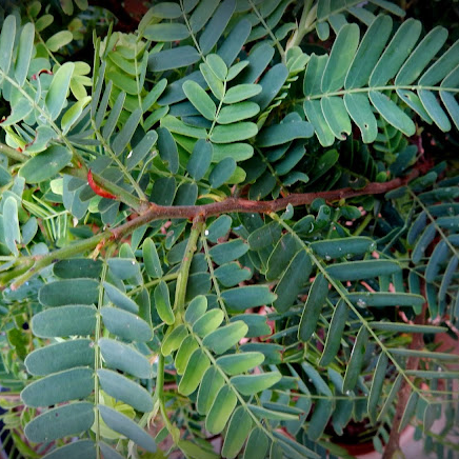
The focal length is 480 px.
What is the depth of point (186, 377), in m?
0.127
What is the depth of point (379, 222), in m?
0.193
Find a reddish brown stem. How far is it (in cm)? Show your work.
Pixel: (257, 205)
Edges: (112, 231), (417, 176)
Size in the image = sqrt((417 - 112)^2 + (231 - 176)^2) = 310 px
Physical size: about 9.5 cm
Distance = focal length * physical size / size in the image = 480 * 9.5 / 310 = 14.7 cm
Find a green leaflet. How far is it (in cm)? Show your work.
Pixel: (362, 270)
Edges: (326, 272), (400, 265)
Size in the image = sqrt((400 - 326)^2 + (272 - 265)^2) = 74 px
Physical size: about 2.2 cm
Distance = focal length * physical size / size in the image = 480 * 2.2 / 74 = 14.3 cm
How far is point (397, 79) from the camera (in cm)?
14.3
